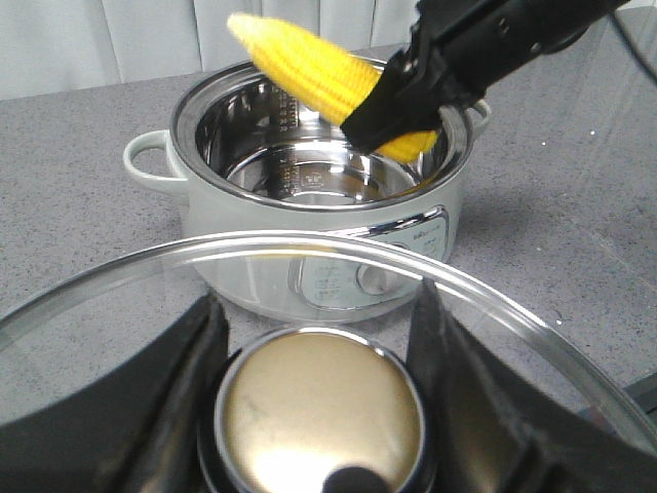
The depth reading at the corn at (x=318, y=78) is 367 millimeters.
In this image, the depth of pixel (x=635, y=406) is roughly 148 millimeters.
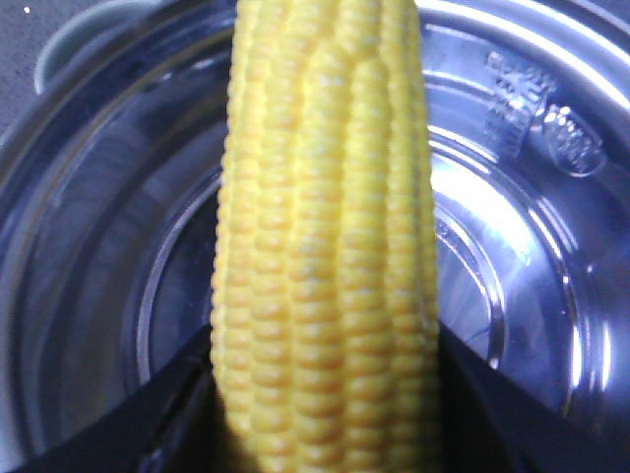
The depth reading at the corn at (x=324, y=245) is 86 millimeters.
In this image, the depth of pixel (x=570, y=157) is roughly 176 millimeters.
